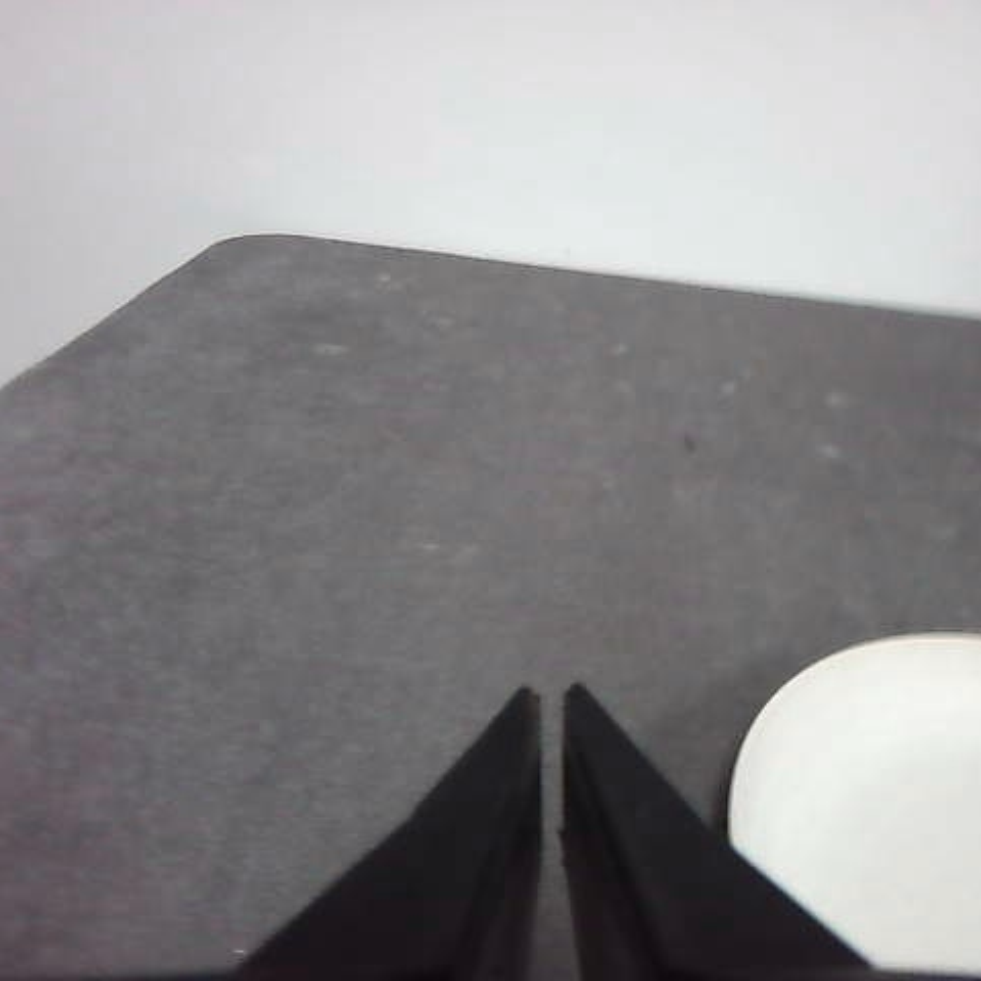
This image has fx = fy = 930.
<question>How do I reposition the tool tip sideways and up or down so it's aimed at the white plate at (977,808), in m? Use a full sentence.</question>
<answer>Relative to where the gripper currently aims, the white plate at (977,808) lies 0.132 m to the right and 0.125 m down.</answer>
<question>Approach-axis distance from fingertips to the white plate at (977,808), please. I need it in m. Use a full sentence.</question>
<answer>The remaining forward travel before the fingers are even with the white plate at (977,808) is 0.134 m.</answer>
